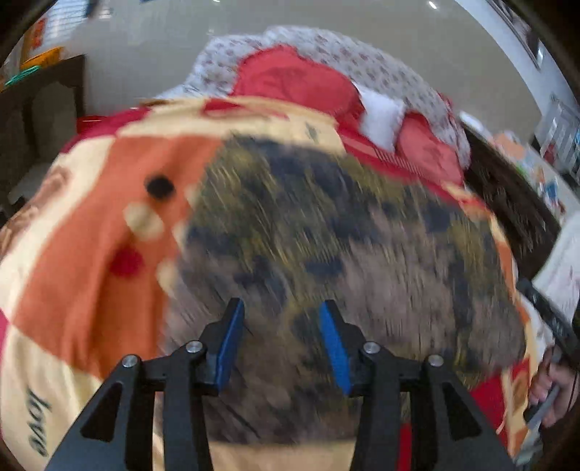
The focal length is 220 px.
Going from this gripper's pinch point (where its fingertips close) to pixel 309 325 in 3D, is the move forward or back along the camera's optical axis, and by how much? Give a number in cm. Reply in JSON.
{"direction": "forward", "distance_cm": 2.4}

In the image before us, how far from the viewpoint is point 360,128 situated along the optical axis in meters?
0.606

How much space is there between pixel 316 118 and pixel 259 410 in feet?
1.511

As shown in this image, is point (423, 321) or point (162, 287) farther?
point (423, 321)

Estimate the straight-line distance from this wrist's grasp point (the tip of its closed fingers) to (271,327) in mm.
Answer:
27

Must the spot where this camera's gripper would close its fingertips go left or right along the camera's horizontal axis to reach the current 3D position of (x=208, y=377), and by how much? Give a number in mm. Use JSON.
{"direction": "left", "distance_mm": 24}

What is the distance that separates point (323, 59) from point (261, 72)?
270 millimetres

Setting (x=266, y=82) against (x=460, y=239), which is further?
(x=266, y=82)

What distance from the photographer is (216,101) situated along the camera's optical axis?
0.333 metres

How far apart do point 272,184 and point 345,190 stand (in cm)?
8.1

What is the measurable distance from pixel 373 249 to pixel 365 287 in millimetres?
43

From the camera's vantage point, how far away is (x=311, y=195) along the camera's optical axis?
8.02 inches

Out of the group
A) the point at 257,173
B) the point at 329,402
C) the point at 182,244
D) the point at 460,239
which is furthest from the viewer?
the point at 460,239

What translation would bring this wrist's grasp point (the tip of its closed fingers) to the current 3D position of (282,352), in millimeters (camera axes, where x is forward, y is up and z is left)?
(9, -37, -1)

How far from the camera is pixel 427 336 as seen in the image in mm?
169

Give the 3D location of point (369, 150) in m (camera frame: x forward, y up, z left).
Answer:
(0.362, 0.180, -0.164)

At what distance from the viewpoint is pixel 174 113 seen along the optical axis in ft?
0.930

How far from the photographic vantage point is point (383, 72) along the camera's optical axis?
61.0 cm

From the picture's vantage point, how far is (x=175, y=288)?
14.2cm

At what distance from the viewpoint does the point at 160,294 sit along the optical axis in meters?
0.142

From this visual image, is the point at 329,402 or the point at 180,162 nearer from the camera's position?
the point at 329,402

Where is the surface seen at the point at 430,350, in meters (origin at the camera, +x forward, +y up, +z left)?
(0.160, -0.099, -0.142)

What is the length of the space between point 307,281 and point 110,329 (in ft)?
0.501

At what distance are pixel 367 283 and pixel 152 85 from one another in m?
1.350

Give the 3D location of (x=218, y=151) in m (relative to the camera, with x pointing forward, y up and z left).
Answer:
(0.191, 0.091, 0.059)

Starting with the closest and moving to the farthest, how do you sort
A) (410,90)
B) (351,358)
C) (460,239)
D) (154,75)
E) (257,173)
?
(351,358) → (257,173) → (460,239) → (410,90) → (154,75)

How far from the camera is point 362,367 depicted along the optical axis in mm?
69
